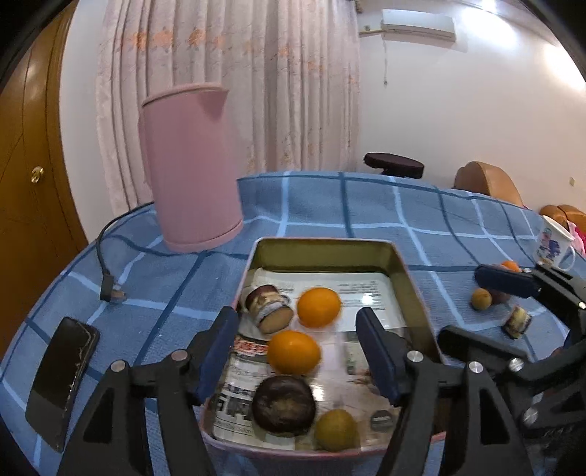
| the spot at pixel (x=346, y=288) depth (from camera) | 23.5 cm |
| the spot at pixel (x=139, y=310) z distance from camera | 19.8 cm |
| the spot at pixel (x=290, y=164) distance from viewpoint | 138.2 cm |
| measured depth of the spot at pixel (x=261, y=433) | 11.2 cm |
